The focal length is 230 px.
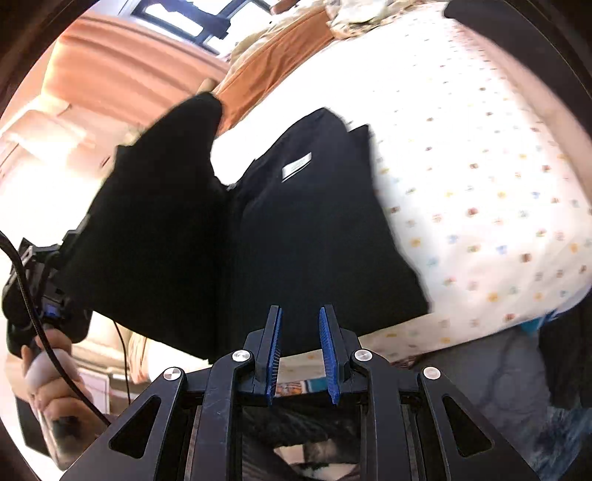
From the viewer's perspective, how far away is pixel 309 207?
223mm

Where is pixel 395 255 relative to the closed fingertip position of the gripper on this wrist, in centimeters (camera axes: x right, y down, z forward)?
(6.9, -3.5, 2.9)

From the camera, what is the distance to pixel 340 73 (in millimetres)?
378

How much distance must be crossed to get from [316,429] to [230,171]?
71.1 centimetres

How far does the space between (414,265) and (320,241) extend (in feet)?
0.28

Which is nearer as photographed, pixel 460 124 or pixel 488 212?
pixel 488 212

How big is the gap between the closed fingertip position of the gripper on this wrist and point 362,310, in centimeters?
5.2

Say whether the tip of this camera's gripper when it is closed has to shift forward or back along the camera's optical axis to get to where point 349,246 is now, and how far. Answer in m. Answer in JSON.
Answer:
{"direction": "forward", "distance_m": 0.051}

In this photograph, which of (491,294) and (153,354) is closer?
(491,294)

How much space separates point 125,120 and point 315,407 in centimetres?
229.7

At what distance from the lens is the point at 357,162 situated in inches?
8.48

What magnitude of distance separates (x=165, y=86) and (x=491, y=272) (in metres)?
2.02

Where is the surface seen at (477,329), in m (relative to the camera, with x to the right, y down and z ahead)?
(0.124, 0.052, 0.116)

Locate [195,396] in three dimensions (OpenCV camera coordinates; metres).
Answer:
(-0.036, 0.048, 0.061)

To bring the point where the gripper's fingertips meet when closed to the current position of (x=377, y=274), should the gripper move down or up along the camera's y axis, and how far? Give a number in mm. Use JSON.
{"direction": "up", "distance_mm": 22}

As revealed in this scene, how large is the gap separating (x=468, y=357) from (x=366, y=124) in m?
0.27

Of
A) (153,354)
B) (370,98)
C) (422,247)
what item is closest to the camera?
(422,247)

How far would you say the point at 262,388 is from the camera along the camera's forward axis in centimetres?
6.6

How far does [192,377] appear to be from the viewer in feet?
0.22

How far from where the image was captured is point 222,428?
0.04 m

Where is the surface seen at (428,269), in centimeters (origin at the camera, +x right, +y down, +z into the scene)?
(9.6, 1.1, 15.1)

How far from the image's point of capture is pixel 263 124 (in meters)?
0.56

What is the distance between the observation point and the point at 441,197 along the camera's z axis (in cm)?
15.8

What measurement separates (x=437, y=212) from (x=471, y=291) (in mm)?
68

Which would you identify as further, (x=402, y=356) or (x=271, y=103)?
(x=271, y=103)

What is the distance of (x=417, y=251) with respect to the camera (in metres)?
0.16

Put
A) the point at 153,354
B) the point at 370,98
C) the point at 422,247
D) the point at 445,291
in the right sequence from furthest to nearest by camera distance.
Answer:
the point at 153,354, the point at 370,98, the point at 422,247, the point at 445,291
